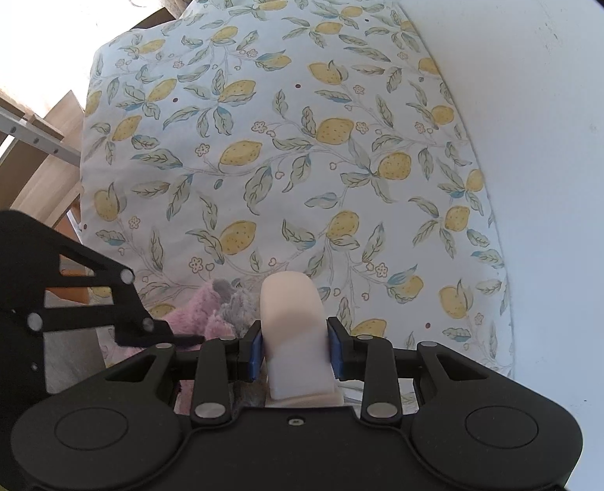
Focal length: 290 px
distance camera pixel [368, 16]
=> 334 millimetres
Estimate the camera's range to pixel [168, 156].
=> 282 millimetres
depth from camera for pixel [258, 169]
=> 287 millimetres
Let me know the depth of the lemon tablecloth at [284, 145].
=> 295 millimetres
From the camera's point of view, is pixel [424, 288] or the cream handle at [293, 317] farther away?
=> pixel [424, 288]
